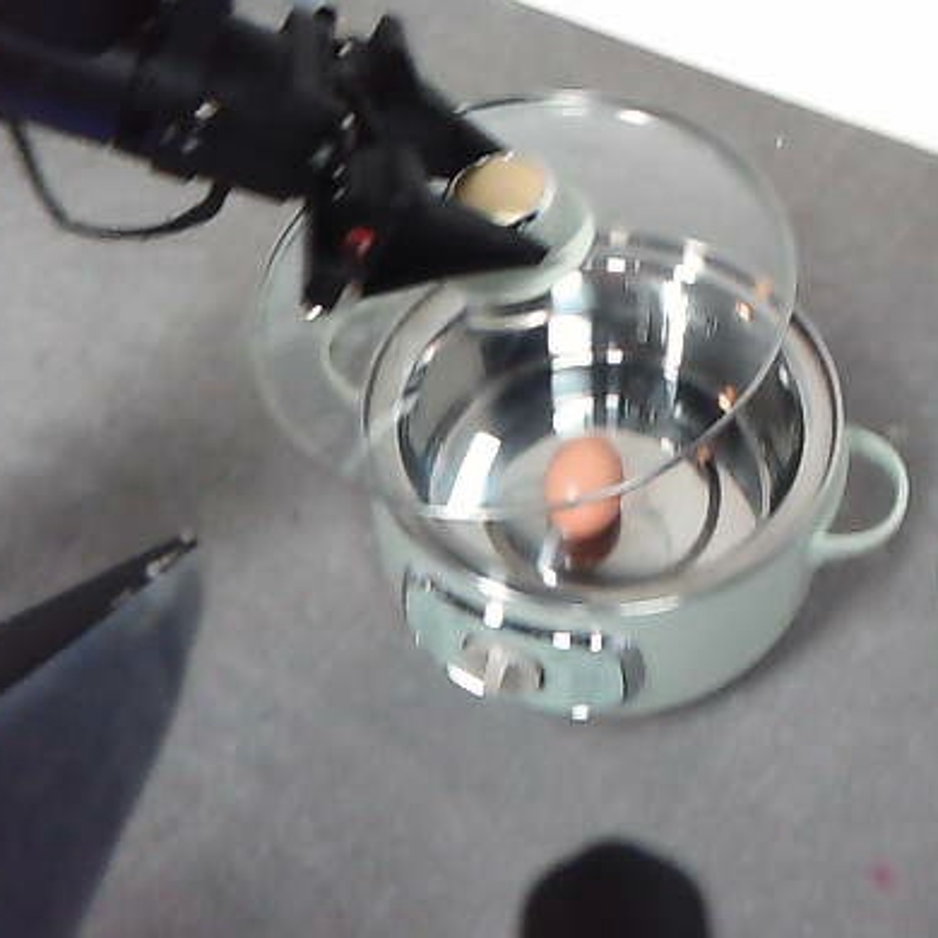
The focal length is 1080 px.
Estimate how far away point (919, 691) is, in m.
0.58
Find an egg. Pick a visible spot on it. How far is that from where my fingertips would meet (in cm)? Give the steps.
Where the fingertips would meet: pixel (600, 566), depth ≈ 13.4 cm
Egg: pixel (585, 467), depth ≈ 56.7 cm
Ahead = object depth − fingertip depth = 56.7 − 13.4 = 43.3 cm
Right of the fingertips ≈ -0.8 cm
Down from the fingertips ≈ 3.2 cm
Total distance = √(ahead² + right² + down²) = √(43.3² + (-0.8)² + 3.2²) = 43.4 cm
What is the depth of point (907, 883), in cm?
52.1
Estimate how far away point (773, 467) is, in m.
0.58
